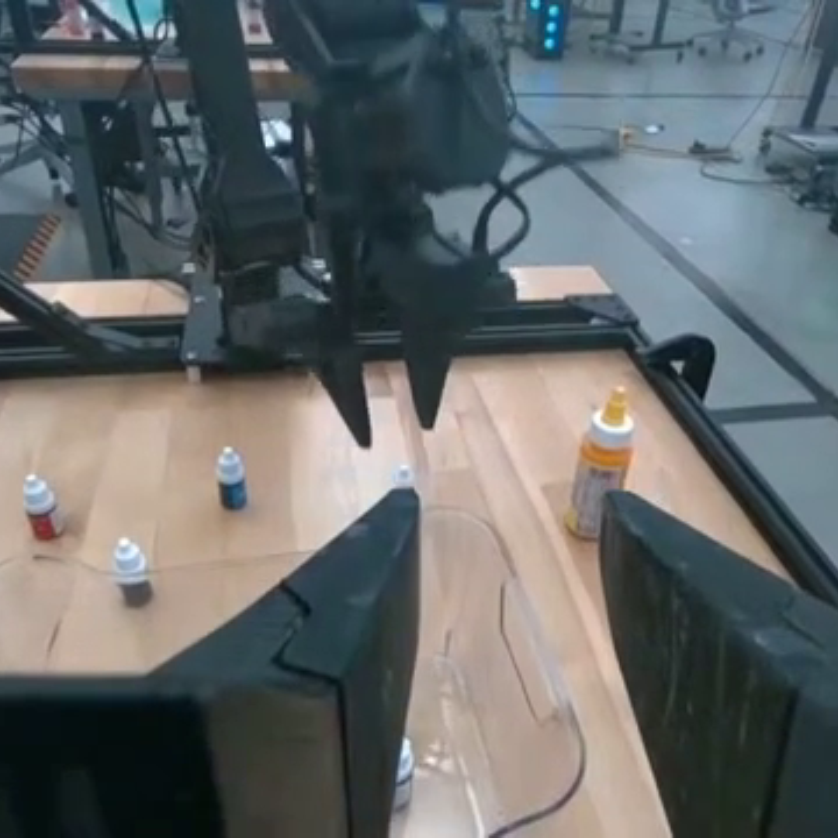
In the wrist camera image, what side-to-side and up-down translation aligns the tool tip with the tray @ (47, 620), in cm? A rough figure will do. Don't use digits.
left twenty-five centimetres / down twenty-two centimetres
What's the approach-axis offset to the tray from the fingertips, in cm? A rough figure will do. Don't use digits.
twenty-nine centimetres
